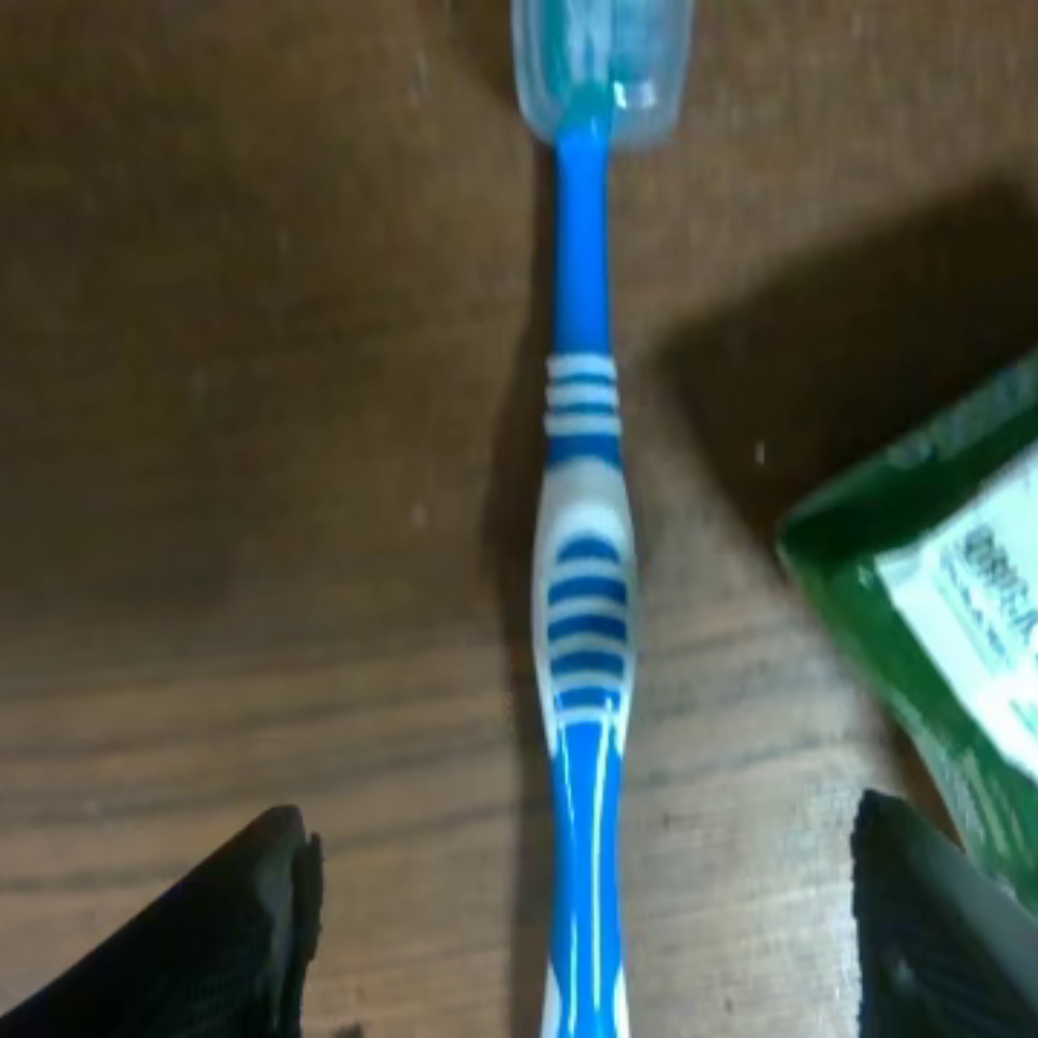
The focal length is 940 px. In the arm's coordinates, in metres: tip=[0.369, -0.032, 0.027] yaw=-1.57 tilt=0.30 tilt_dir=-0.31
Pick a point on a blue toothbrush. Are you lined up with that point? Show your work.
Blue toothbrush: at (604, 47)
Going straight down, the gripper lands at: (524, 729)
Offset right in the image ≈ 0.008 m
Offset up in the image ≈ 0.085 m
Image right, in the arm's axes = (cos(yaw), sin(yaw)) = (cos(-1.57), sin(-1.57)) = (0.001, -1.000)
Image up, in the arm's axes = (-sin(yaw), cos(yaw)) = (1.000, 0.001)
Move = offset right × image right + offset up × image up = 0.008 × (0.001, -1.000) + 0.085 × (1.000, 0.001) = (0.085, -0.008) m
New position = tip + move = (0.369, -0.032) + (0.085, -0.008) = (0.454, -0.040) m
Length of the move = √(0.085² + (-0.008)²) = 0.085 m
Lined up (within 0.02 m)? 0.085 ≥ 0.02, so no
